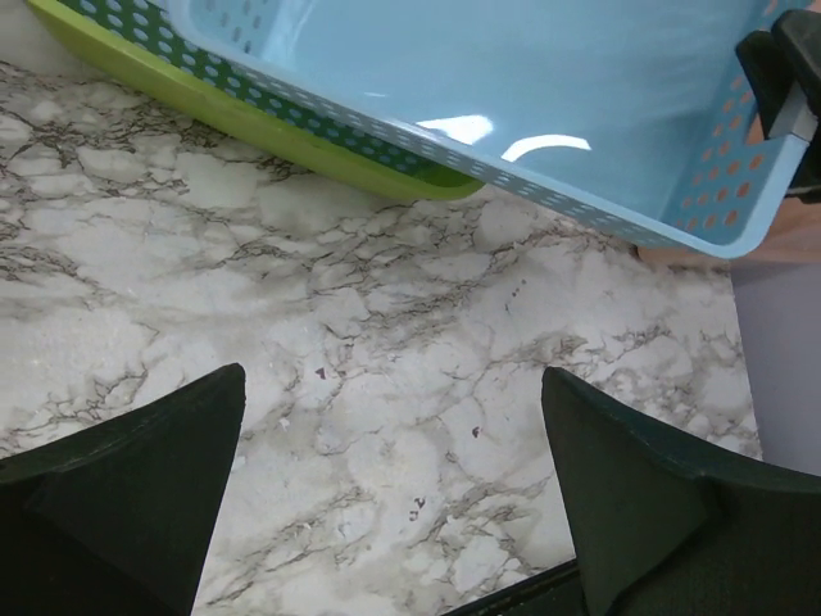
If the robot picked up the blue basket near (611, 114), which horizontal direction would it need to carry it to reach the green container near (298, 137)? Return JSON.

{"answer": "left"}

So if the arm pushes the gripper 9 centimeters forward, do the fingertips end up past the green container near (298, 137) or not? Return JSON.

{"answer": false}

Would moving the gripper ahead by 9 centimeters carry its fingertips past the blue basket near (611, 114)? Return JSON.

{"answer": false}

